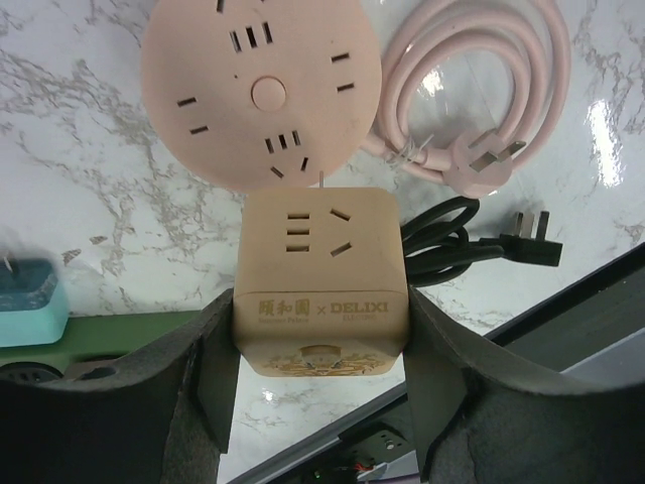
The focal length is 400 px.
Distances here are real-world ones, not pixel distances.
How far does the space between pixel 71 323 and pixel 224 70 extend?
19.4cm

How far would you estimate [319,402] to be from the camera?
1.277 feet

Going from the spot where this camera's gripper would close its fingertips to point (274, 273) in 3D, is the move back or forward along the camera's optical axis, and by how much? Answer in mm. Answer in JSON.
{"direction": "back", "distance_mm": 24}

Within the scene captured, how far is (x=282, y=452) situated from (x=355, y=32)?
43.2 cm

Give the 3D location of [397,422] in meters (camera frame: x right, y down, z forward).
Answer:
(0.079, 0.205, 0.449)

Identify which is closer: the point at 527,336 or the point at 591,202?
the point at 591,202

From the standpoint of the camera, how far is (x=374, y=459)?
0.487 metres

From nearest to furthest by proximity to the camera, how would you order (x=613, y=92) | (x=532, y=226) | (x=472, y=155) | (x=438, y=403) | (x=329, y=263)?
(x=438, y=403)
(x=329, y=263)
(x=472, y=155)
(x=613, y=92)
(x=532, y=226)

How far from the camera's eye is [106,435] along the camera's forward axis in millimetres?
54

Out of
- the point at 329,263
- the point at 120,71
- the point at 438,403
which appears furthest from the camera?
the point at 120,71

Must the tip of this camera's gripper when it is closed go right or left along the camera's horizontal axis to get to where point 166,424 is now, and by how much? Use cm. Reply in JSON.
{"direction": "left", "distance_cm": 2.6}

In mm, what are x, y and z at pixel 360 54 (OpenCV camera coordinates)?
(13, -79, 164)

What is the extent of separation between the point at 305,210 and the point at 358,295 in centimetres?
3.6

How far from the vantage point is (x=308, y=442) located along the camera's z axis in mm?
440

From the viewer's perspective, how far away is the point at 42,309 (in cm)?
21.2

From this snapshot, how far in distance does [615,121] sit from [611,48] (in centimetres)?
5.2

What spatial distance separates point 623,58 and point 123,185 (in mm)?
289

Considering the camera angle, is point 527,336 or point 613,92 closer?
point 613,92

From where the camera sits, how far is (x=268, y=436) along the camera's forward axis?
0.410 meters

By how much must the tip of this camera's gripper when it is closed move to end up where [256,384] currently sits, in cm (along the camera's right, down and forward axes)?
(-6.2, 10.5, 19.7)

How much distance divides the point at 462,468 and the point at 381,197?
0.088 meters

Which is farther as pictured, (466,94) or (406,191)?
(406,191)

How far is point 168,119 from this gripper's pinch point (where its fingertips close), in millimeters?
96

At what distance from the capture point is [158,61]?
0.488 ft

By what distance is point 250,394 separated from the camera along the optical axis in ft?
1.164

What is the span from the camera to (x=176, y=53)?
14.9cm

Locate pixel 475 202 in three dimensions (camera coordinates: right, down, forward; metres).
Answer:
(0.085, -0.024, 0.229)
